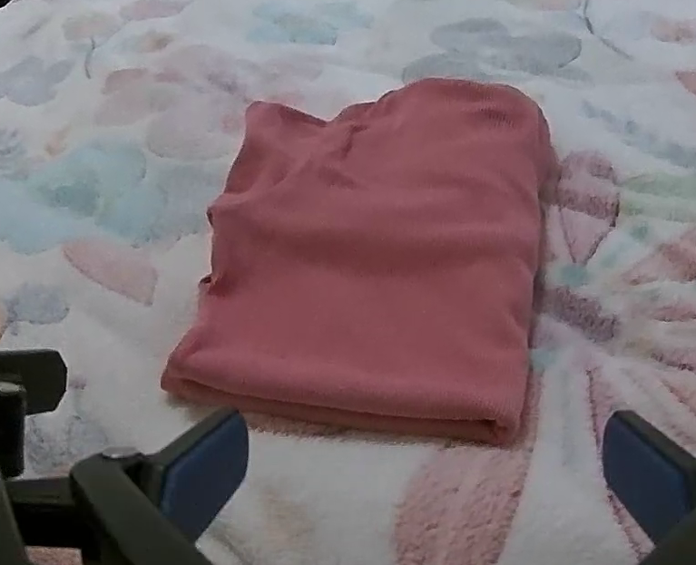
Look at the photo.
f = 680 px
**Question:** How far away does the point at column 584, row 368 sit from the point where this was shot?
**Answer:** About 31.2 cm.

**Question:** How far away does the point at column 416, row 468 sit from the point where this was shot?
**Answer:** About 27.5 cm.

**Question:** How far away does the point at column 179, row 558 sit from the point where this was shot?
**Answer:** About 7.0 cm.

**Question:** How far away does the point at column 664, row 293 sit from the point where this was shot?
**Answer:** About 34.1 cm.

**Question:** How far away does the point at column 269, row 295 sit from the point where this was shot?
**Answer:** About 36.4 cm.

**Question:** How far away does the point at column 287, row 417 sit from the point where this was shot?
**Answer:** About 31.1 cm.

